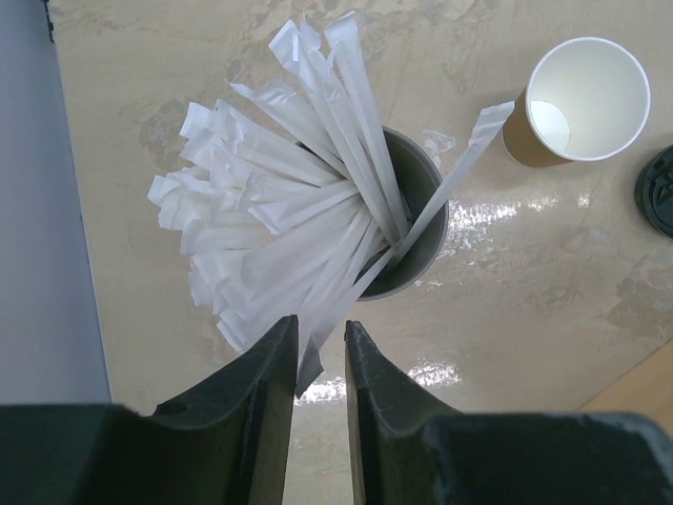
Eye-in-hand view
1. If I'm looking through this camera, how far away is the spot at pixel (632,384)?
In camera coordinates, the spot at pixel (632,384) has a depth of 0.382 m.
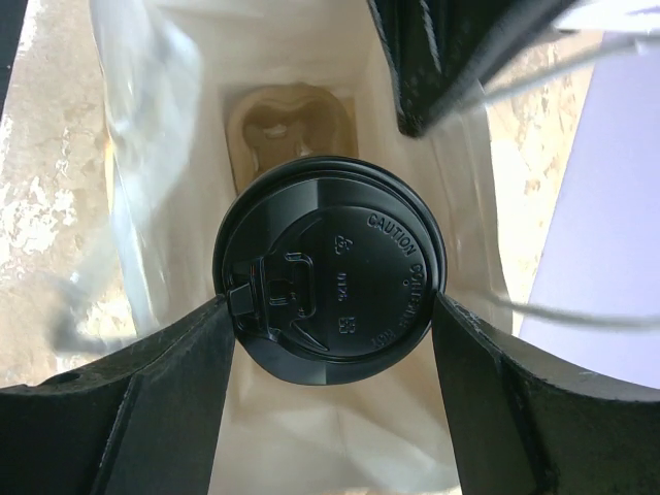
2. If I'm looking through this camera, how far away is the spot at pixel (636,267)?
In camera coordinates, the spot at pixel (636,267) has a depth of 0.550 m.
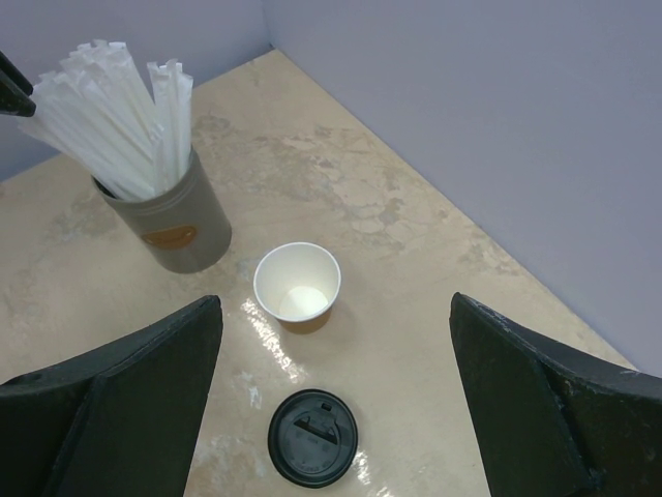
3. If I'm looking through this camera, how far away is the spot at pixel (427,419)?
In camera coordinates, the spot at pixel (427,419) has a depth of 0.433 m.
